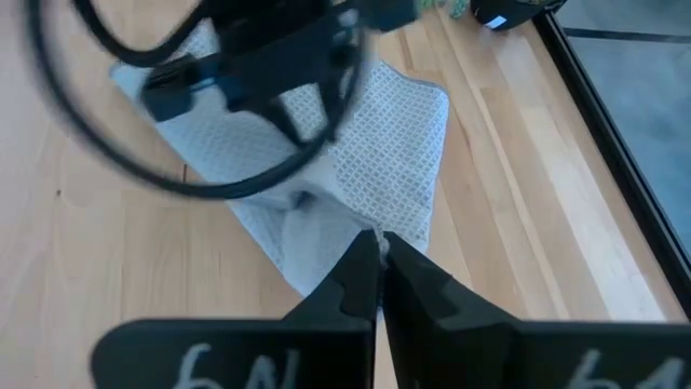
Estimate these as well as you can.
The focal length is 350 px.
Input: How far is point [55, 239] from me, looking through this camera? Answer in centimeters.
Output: The camera is 24.7 centimeters from point [55, 239].
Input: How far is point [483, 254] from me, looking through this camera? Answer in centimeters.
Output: The camera is 33.4 centimeters from point [483, 254].
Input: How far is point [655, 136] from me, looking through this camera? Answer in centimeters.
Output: The camera is 189.3 centimeters from point [655, 136].
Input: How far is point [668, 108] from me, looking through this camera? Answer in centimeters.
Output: The camera is 203.1 centimeters from point [668, 108].
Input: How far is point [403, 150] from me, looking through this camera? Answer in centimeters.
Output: The camera is 35.7 centimeters from point [403, 150].
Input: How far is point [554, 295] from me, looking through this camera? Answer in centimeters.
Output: The camera is 33.6 centimeters from point [554, 295].
